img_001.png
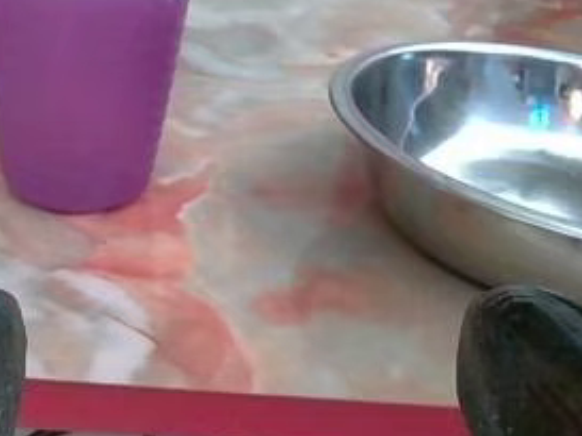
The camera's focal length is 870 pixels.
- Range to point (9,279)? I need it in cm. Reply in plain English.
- Roughly 26.3 cm from the viewpoint.
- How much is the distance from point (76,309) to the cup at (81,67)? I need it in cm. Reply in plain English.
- Estimated: 7.7 cm.
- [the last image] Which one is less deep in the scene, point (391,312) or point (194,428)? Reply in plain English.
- Point (194,428) is in front.
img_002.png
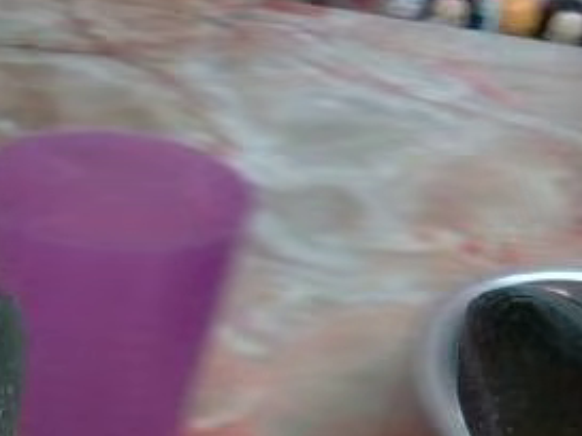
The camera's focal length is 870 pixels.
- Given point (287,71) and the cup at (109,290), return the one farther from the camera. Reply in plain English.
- Probably point (287,71).
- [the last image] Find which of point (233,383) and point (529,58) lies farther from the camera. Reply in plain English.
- Probably point (529,58).
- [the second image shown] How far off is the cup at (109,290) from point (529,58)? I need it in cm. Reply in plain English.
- Roughly 74.5 cm.
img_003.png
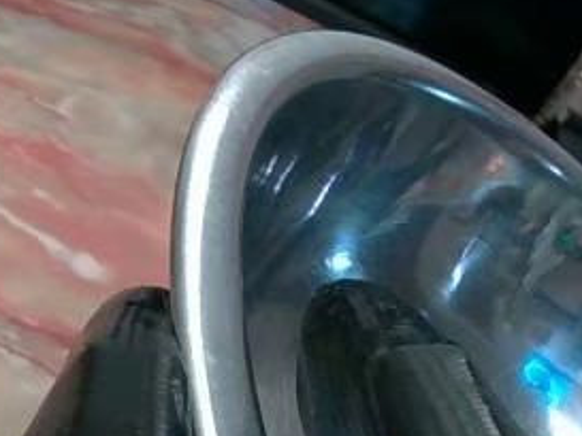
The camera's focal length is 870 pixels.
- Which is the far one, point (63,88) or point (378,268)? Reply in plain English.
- Point (63,88), I'd say.
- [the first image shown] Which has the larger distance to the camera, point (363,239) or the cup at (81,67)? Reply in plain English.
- The more distant is point (363,239).
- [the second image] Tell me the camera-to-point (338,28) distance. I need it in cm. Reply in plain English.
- About 86.7 cm.
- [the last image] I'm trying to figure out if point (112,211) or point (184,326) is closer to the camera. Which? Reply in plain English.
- That would be point (184,326).
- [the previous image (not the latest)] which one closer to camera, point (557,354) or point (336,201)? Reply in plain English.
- Point (557,354) is in front.
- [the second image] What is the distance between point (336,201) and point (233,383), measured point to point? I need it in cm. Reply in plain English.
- Straight line: 18.4 cm.
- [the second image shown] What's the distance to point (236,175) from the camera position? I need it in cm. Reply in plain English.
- Roughly 24.8 cm.
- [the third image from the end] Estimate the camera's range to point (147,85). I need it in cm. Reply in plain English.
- Maybe 28.7 cm.
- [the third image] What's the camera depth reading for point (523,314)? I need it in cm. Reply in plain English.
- I'd estimate 20.2 cm.
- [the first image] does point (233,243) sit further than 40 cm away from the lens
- No.
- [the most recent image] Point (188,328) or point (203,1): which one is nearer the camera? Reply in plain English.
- Point (188,328) is closer.
